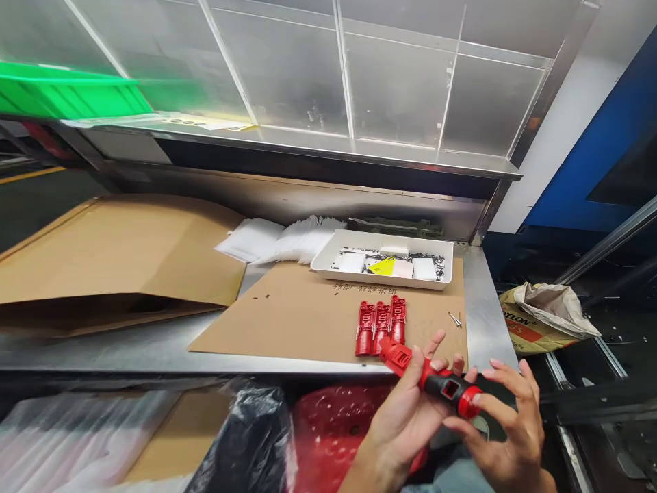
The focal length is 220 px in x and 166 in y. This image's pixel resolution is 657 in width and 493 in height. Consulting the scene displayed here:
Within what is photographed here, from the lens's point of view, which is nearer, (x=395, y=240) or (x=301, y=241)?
(x=395, y=240)

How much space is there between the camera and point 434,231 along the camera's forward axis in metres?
0.705

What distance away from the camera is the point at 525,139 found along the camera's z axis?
39.2 cm

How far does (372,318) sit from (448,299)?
0.208 m

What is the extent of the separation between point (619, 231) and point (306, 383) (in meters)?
1.101

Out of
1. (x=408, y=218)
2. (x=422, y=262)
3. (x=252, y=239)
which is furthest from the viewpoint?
(x=252, y=239)

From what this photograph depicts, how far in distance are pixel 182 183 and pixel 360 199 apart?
0.564 m

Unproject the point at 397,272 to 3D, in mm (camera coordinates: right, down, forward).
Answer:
(184, 101, 646)

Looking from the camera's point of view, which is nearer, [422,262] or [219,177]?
[422,262]

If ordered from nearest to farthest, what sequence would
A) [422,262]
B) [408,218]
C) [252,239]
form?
[422,262] < [408,218] < [252,239]

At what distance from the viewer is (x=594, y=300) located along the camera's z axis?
2.691 ft

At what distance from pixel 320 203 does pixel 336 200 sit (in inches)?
2.17

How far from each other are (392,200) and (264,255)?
1.438ft

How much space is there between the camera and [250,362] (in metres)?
0.572

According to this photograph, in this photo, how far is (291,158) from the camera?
123.7 centimetres

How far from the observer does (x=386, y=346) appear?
1.015ft

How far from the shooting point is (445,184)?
0.888m

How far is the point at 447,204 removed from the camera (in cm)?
65.9

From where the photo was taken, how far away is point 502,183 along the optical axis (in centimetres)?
48.3

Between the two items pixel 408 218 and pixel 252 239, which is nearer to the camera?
pixel 408 218

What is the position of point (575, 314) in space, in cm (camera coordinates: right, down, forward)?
(96.2, 39.4, 60.7)

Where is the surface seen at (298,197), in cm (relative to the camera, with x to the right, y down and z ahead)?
(-8.7, -21.4, 85.7)

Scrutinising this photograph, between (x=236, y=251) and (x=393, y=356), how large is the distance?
63.4 cm
